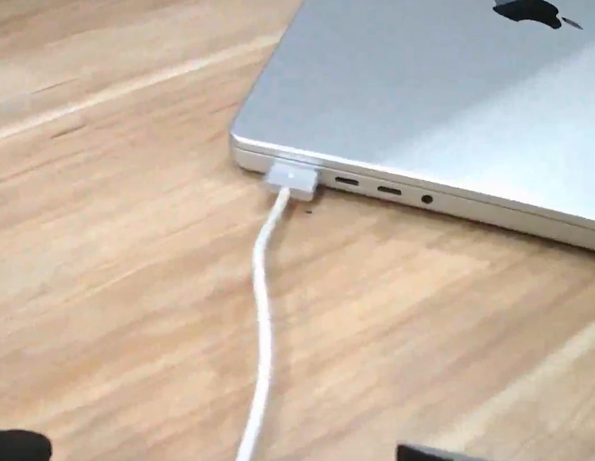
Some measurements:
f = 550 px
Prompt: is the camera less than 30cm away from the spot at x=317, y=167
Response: yep

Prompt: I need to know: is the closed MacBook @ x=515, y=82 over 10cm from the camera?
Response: yep

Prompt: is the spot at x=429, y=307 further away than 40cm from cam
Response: nope

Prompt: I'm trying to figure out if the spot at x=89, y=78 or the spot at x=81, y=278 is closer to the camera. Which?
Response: spot at x=81, y=278

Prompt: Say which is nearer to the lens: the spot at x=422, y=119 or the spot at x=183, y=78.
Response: spot at x=422, y=119

